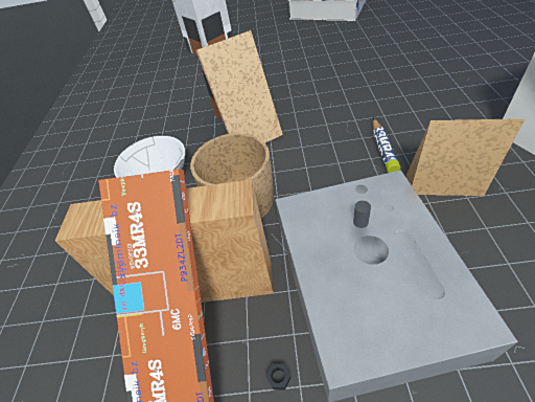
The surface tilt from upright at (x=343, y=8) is 0 degrees.
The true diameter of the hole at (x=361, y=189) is 1.1 cm.
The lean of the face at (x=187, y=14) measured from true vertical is 0 degrees.
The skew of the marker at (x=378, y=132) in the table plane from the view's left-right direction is 88 degrees.
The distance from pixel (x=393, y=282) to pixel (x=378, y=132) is 21.5 cm.
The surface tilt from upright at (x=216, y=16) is 0 degrees.
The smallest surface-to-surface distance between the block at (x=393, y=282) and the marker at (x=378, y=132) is 3.5 cm.
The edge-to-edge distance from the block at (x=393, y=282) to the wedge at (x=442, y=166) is 1.7 cm.
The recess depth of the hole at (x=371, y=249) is 2.7 cm.
